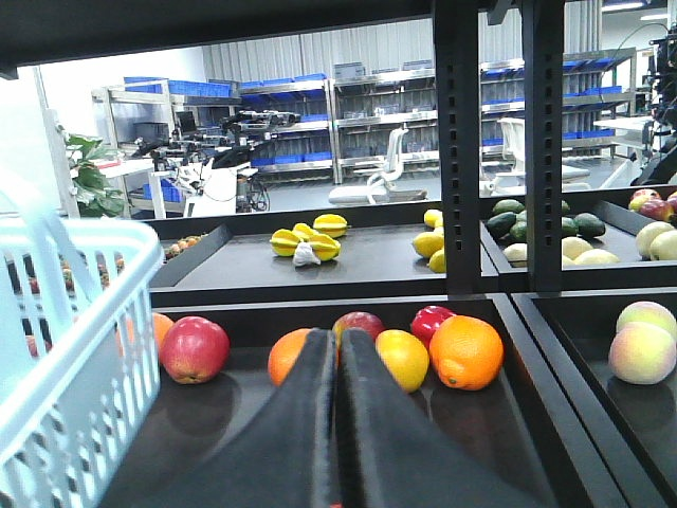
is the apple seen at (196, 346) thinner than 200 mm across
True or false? true
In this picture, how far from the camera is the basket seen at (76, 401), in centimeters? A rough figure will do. The basket seen at (76, 401) sits about 30 cm away.
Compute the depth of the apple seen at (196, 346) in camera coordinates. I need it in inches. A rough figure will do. It's about 29 in away.
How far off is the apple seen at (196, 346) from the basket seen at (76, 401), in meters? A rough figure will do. About 0.44 m.
